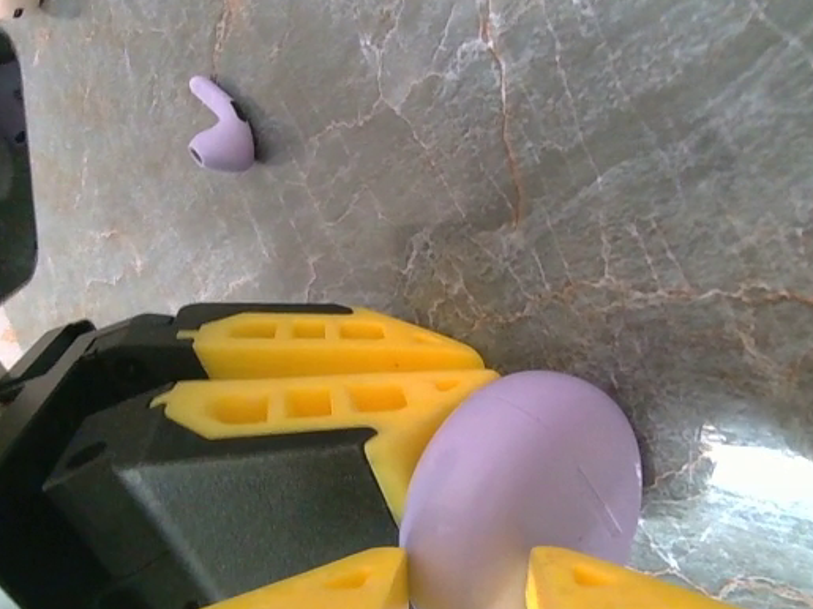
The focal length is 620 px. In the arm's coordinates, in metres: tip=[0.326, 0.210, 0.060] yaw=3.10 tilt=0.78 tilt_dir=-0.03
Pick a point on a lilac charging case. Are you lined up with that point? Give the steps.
Lilac charging case: pixel (524, 496)
Going straight down, the gripper lands at: (469, 572)
Error right in the image ≈ 0.003 m
Error up in the image ≈ 0.010 m
Image right, in the arm's axes = (cos(yaw), sin(yaw)) = (cos(3.10), sin(3.10)) = (-0.999, 0.042)
Image up, in the arm's axes = (-sin(yaw), cos(yaw)) = (-0.042, -0.999)
Move = error right × image right + error up × image up = 0.003 × (-0.999, 0.042) + 0.010 × (-0.042, -0.999) = (-0.003, -0.010) m
Goal = tip + move = (0.326, 0.210) + (-0.003, -0.010) = (0.323, 0.200) m
Distance to move = √((-0.003)² + (-0.010)²) = 0.010 m
Lined up (within 0.02 m)? 0.010 < 0.02, so yes
